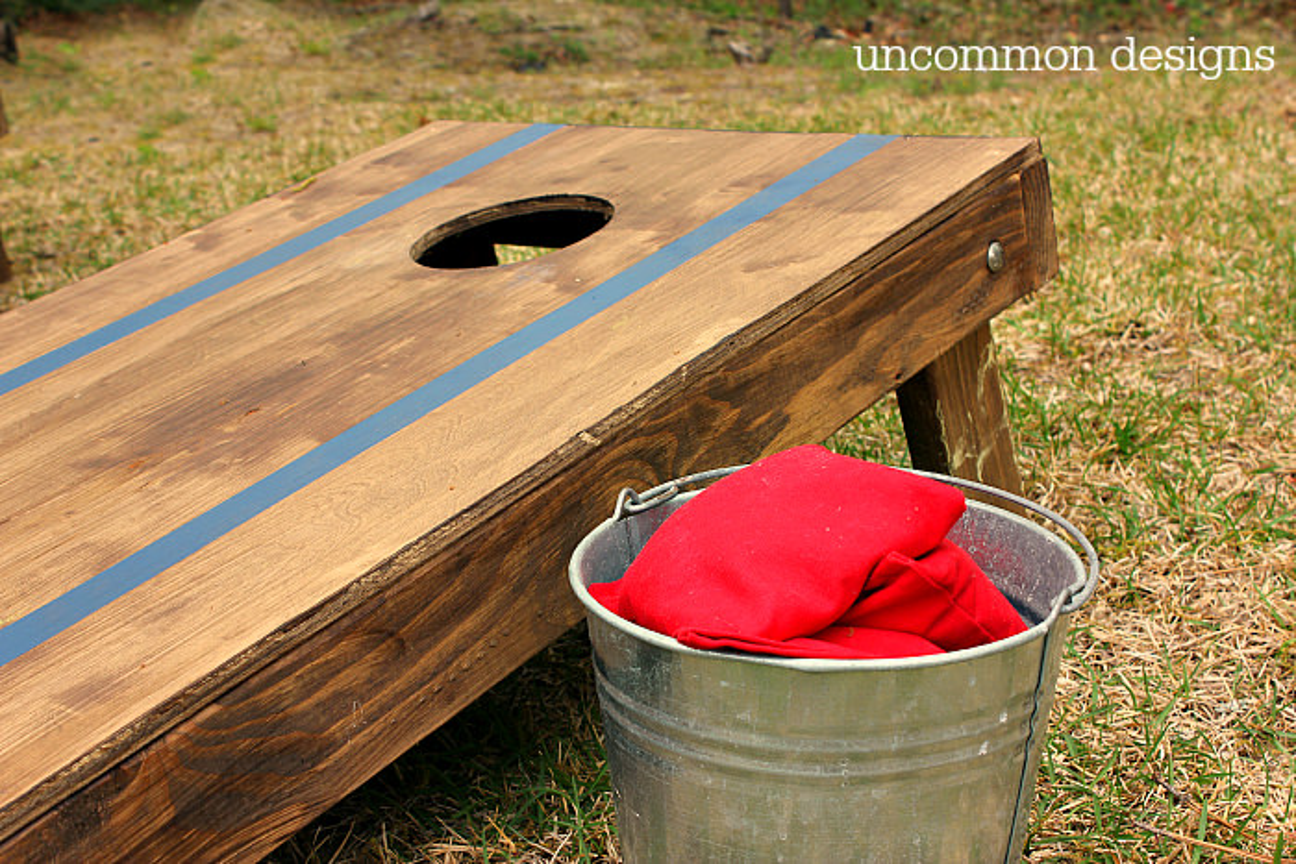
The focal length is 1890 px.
**Question:** What's the end-to-end length of the bucket rim at x=815, y=663 in inches?
**Answer:** 9.4

**Question:** I'd like the real length of the dark hole opening at x=511, y=232, please. Answer in inches.
**Answer:** 6.3

**Question:** What is the Euclidean distance between the metal bucket handle at x=1072, y=531 and the dark hole opening at x=511, y=232 in inches?
**Answer:** 27.2

**Question:** Which of the metal bucket handle at x=1072, y=531 or the dark hole opening at x=511, y=232 is the shorter distance from the camera?
**Answer:** metal bucket handle

